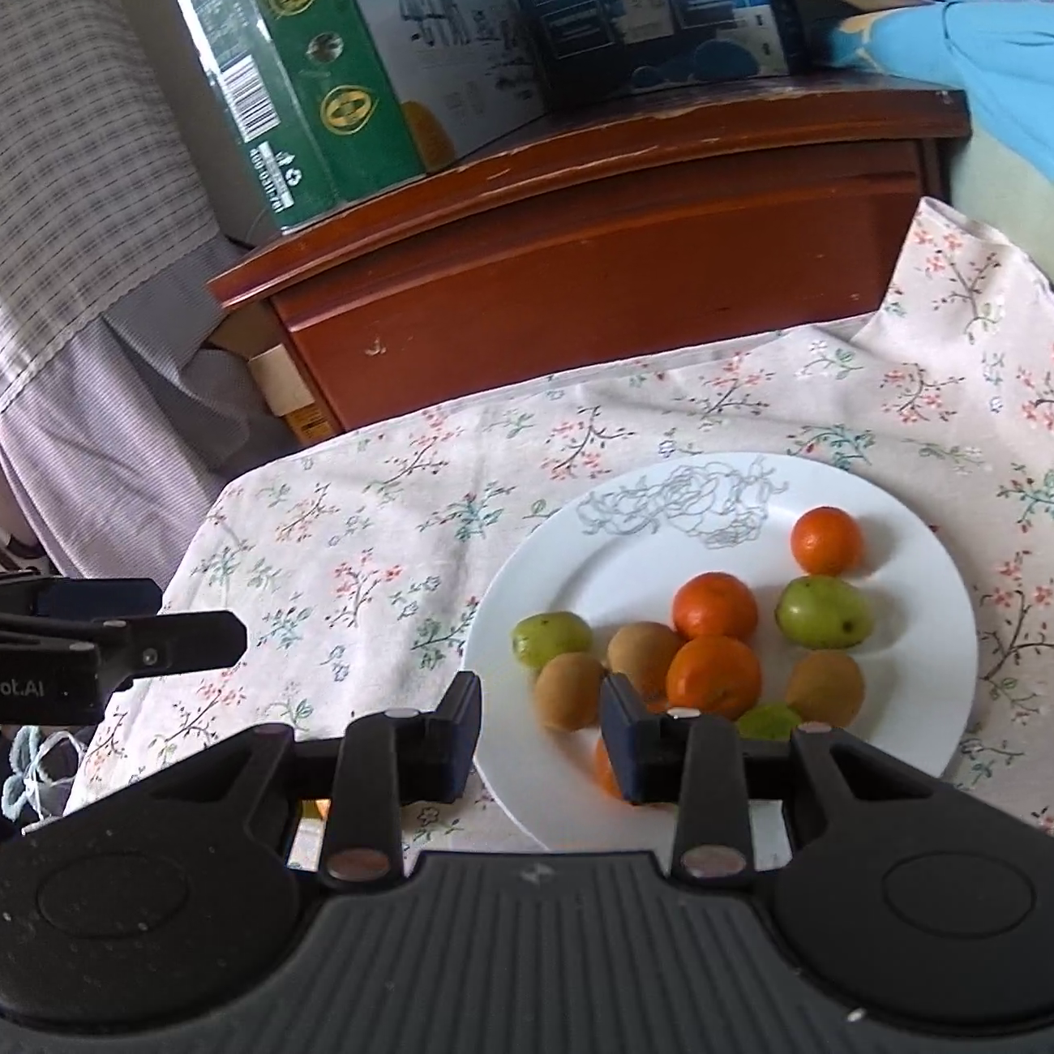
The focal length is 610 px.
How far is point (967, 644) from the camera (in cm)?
17.5
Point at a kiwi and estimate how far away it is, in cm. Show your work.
Location: (570, 690)
Edges: (560, 733), (573, 653)
Size in the image = √((573 − 560)² + (733 − 653)²) = 81 px
Real size ≈ 3.0 cm
Depth = focal length × real size / size in the image = 610 × 3.0 / 81 = 22.6 cm
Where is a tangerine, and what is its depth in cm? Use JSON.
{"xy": [714, 666], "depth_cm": 19.0}
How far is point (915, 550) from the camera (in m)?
0.212
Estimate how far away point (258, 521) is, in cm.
42.7
